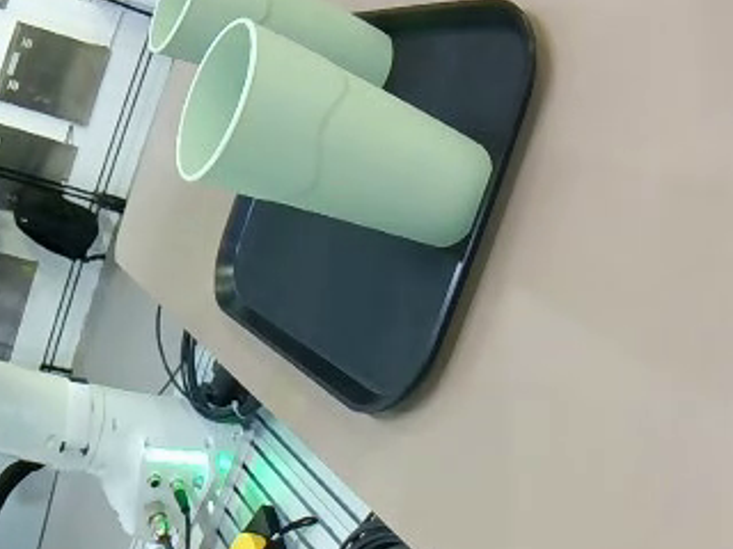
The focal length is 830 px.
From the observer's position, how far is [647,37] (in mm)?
396

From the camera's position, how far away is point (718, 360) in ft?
1.04

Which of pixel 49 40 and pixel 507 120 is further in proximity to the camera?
pixel 49 40

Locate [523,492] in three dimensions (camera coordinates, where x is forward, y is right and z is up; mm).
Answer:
(385, 77, -102)

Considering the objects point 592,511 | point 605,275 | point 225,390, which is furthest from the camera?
point 225,390

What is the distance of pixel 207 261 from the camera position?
791 mm

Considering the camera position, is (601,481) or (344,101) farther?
(344,101)

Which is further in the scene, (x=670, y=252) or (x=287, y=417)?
(x=287, y=417)

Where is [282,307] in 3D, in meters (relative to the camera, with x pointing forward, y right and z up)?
(0.637, -0.064, -0.025)

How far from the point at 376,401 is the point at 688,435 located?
211mm

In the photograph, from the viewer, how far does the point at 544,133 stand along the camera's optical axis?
444 mm

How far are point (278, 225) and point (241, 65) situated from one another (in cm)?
25.9

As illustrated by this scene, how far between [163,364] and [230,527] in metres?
2.42

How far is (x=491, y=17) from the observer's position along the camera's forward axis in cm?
49.6

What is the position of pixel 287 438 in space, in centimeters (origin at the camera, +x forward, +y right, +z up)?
(87.5, -8.3, -17.5)

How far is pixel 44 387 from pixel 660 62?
74.5 centimetres

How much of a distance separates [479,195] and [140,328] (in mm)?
3318

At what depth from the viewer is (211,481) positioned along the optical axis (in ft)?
3.07

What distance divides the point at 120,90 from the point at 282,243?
3.91 m

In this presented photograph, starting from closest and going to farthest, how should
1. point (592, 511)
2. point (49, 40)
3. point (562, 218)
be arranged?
point (592, 511) → point (562, 218) → point (49, 40)

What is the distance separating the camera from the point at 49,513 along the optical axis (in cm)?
417.7

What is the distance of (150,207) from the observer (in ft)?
3.30

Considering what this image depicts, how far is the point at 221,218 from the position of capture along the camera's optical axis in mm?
799
